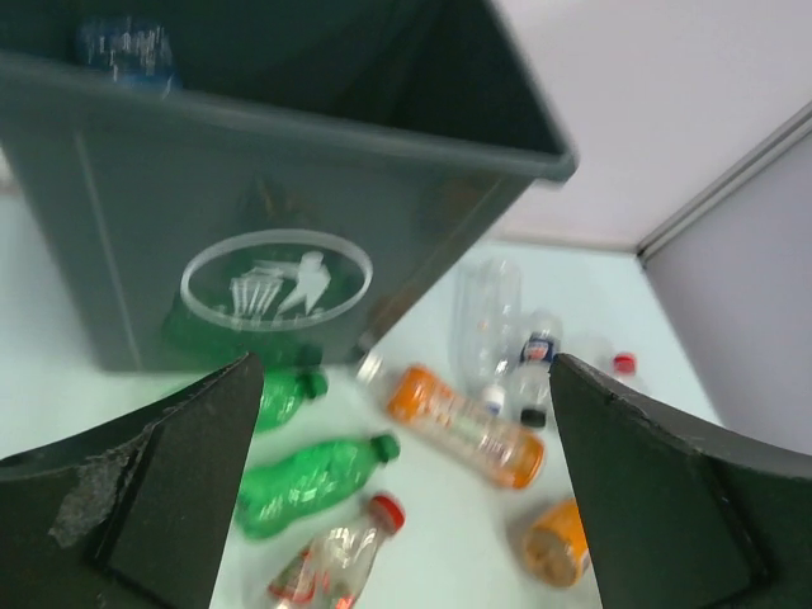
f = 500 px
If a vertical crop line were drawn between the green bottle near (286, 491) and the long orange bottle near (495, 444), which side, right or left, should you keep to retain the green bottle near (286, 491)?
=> left
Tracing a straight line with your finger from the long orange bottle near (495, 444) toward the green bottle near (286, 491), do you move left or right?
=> left
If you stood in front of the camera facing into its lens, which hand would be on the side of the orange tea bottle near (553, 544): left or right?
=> left
